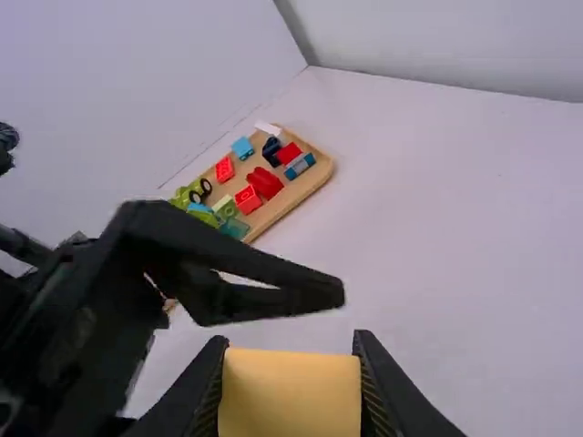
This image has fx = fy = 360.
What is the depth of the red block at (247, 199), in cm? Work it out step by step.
Physical size ≈ 3.2 cm
Edges: (237, 207), (256, 194)
Apparent size = √((256 - 237)² + (207 - 194)²) = 23 px
Depth = focal length · physical size / apparent size = 360 · 3.2 / 23 = 50.1 cm
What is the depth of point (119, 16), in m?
0.626
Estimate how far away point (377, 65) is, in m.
0.636
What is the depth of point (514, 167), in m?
0.337
